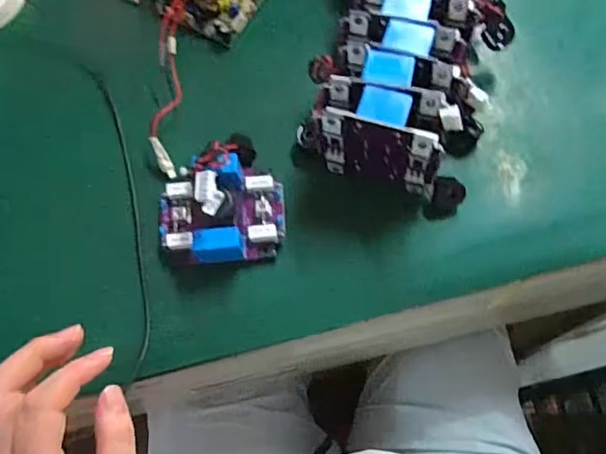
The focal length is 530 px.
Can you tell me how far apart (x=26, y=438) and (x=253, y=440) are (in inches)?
12.47

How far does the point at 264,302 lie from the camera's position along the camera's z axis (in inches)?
17.05

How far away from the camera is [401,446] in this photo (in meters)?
0.549

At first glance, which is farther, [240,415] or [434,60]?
[240,415]

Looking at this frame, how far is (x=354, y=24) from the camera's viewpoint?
43.4 centimetres

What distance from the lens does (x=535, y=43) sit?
518 millimetres

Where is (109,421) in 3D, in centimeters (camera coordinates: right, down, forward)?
(-10.7, 11.0, 29.6)

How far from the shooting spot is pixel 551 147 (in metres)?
0.473

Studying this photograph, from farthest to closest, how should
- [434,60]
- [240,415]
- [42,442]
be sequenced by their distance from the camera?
[240,415], [434,60], [42,442]

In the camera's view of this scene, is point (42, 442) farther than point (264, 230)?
No

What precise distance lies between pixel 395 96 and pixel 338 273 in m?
0.145

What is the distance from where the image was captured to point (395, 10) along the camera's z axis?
432 mm

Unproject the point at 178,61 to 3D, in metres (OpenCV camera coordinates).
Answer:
(-0.110, -0.146, 0.510)

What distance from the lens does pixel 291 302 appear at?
0.432 meters

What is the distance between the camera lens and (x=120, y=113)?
50.7 centimetres

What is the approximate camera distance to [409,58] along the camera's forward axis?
1.335 ft

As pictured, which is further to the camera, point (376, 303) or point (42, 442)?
point (376, 303)

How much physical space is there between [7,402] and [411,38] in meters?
0.360

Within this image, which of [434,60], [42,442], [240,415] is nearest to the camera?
[42,442]

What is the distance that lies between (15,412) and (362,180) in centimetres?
29.1

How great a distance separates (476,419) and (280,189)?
1.060 feet

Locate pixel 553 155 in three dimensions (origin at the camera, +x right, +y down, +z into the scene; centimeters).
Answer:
(22.7, -6.3, 47.2)

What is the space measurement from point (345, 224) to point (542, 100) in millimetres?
223
